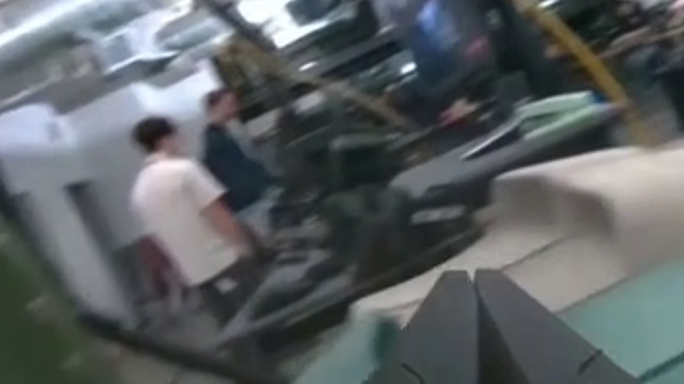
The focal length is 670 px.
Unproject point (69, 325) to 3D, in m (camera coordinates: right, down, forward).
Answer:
(-0.132, 0.065, 0.342)

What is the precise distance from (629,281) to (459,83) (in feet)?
3.25

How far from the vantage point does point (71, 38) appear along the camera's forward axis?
16.898 feet

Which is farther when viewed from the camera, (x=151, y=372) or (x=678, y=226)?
(x=151, y=372)

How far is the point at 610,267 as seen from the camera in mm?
295

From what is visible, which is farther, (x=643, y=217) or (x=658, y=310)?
(x=643, y=217)

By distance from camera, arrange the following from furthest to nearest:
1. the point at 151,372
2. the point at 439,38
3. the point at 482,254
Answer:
the point at 439,38, the point at 151,372, the point at 482,254

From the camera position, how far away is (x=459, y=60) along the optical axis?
1.19 metres

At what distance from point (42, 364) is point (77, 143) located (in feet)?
17.16

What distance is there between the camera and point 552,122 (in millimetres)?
1078

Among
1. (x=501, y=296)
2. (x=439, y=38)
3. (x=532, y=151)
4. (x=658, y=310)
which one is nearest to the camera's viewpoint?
(x=501, y=296)

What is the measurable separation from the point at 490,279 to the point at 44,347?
28.1 cm

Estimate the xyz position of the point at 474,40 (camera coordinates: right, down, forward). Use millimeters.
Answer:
(223, -254, 1090)

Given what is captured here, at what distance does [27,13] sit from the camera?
5064 millimetres

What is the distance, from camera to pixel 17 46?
5.12 metres

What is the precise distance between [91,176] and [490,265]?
518.8 centimetres

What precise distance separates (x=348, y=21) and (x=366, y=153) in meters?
4.79

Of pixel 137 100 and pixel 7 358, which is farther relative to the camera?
pixel 137 100

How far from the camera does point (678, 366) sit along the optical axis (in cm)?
19.2

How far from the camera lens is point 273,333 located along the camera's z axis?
113.0 cm

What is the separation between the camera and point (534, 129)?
1.11 metres

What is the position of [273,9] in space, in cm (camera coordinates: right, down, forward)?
(-51.0, -142.1, 520.8)

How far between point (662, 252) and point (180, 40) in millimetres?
5271
